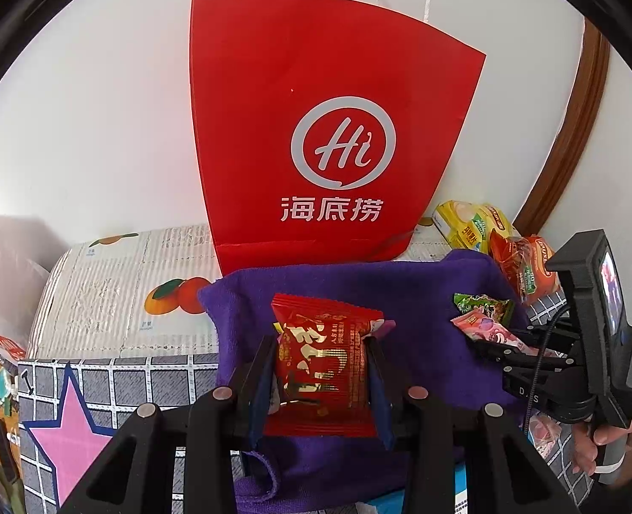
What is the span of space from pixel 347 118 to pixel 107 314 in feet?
1.008

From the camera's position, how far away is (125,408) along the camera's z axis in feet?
0.510

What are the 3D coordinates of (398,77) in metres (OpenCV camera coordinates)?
(0.059, -0.132, 0.150)

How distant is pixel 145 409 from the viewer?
0.058 m

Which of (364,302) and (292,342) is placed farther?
(364,302)

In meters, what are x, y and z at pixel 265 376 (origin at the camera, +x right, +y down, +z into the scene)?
(-0.018, 0.042, 0.084)

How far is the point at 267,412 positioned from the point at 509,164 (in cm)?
57.9

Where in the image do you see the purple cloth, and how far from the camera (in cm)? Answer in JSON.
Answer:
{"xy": [408, 288], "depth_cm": 27.8}

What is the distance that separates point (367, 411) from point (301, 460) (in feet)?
0.388

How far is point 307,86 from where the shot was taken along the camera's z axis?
148mm

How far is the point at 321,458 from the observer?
15.6 centimetres

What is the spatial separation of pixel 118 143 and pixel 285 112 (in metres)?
0.223

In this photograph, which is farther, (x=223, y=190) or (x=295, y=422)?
(x=223, y=190)

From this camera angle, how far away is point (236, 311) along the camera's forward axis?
0.213m

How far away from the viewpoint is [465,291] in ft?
0.946

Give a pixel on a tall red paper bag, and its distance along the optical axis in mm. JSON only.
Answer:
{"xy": [323, 131], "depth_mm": 176}

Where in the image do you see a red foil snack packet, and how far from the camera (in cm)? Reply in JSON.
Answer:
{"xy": [323, 360], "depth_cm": 9.5}

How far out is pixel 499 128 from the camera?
33.3 cm

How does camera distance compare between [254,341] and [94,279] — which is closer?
[254,341]

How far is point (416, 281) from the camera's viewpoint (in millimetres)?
280
